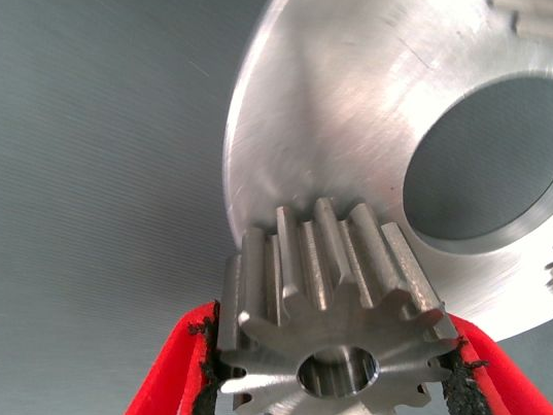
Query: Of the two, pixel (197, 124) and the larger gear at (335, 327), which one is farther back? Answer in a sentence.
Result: Of pixel (197, 124) and the larger gear at (335, 327), the more distant from the viewpoint is pixel (197, 124).
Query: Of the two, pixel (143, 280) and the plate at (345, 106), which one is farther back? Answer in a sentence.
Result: Of pixel (143, 280) and the plate at (345, 106), the more distant from the viewpoint is pixel (143, 280).
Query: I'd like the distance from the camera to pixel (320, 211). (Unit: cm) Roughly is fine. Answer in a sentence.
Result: Pixel (320, 211) lies at roughly 9 centimetres from the camera.
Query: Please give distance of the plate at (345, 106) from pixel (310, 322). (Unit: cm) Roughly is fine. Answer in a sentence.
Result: The plate at (345, 106) and pixel (310, 322) are 5 centimetres apart.
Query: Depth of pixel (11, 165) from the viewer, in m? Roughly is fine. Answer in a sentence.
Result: The z-distance from the camera to pixel (11, 165) is 0.10 metres.
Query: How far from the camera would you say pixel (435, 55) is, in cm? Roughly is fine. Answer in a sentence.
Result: In camera coordinates, pixel (435, 55) has a depth of 9 centimetres.
